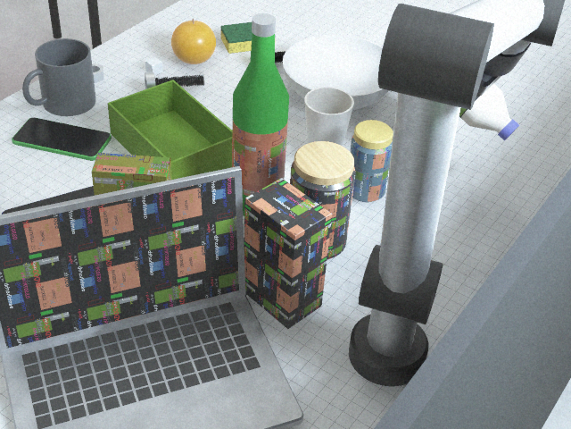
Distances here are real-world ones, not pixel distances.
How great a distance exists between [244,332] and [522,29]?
49.0 centimetres

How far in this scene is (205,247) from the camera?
42.11 inches

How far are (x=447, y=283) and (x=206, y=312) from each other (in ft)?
1.086

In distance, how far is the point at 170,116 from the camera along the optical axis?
4.719 feet

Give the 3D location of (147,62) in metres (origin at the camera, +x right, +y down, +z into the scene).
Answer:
(-0.241, -0.266, 1.526)

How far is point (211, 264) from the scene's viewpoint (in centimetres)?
108.7

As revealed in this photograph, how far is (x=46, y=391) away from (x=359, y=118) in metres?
0.713

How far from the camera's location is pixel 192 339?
1072 millimetres

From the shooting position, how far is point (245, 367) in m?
1.044

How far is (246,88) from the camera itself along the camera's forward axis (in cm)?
113.9

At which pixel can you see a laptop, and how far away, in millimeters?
[136, 313], 1083 millimeters

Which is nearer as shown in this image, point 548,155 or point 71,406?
point 71,406

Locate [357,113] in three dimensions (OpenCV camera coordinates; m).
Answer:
(0.122, -0.172, 1.478)

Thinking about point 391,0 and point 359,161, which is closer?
point 359,161

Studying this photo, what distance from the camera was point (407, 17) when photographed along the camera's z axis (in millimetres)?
702

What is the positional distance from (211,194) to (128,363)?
0.735ft

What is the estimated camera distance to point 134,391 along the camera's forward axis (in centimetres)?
101.0

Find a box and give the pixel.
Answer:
[285, 251]

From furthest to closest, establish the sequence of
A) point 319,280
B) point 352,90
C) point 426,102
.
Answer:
point 352,90, point 319,280, point 426,102
